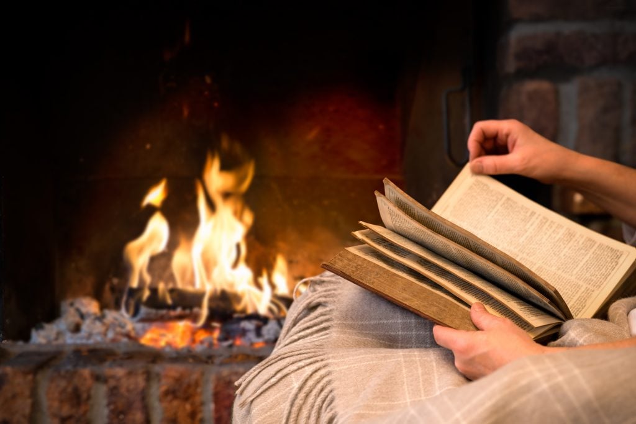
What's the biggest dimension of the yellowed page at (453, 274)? 25 cm
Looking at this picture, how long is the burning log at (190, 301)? 28 cm
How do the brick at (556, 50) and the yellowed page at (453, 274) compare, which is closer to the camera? the yellowed page
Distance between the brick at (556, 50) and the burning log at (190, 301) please 73 cm
